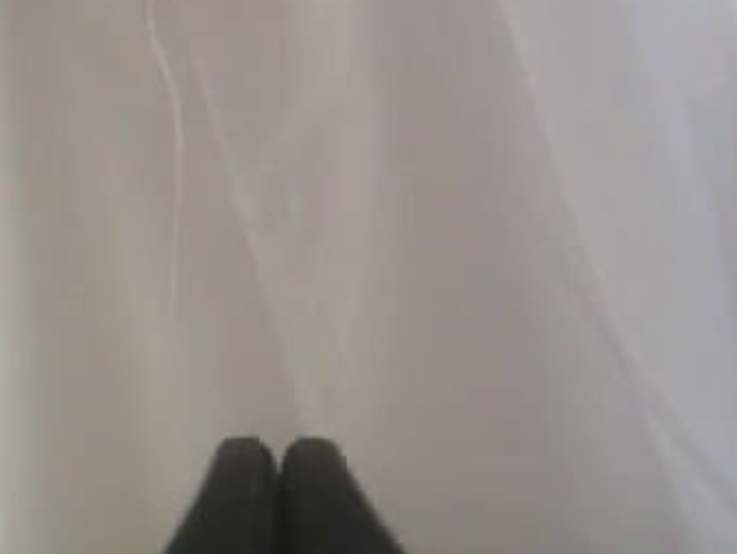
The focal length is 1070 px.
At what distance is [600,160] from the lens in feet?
2.687

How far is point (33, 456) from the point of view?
2.716 feet

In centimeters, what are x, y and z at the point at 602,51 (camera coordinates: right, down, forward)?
(17.3, -16.8, 81.6)

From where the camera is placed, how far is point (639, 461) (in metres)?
0.823

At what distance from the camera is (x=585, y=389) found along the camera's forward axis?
82.2cm

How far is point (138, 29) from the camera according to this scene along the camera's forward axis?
0.816 meters

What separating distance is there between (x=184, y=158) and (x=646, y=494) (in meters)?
0.425

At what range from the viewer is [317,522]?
9.7 centimetres

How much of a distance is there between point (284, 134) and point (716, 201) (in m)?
0.321

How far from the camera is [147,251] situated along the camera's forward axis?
2.692 ft

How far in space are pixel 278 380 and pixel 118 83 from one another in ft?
0.857

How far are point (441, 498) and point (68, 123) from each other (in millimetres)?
406

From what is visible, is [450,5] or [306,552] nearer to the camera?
[306,552]

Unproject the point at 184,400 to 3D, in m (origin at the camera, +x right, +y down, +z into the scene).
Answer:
(-0.142, 0.095, 0.824)

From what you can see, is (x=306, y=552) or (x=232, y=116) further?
(x=232, y=116)

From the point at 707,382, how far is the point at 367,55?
347mm

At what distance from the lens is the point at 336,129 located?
81.7cm

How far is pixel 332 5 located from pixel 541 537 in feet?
1.406

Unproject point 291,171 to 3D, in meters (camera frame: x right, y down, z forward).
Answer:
(-0.059, -0.081, 0.818)

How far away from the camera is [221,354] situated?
2.699 ft
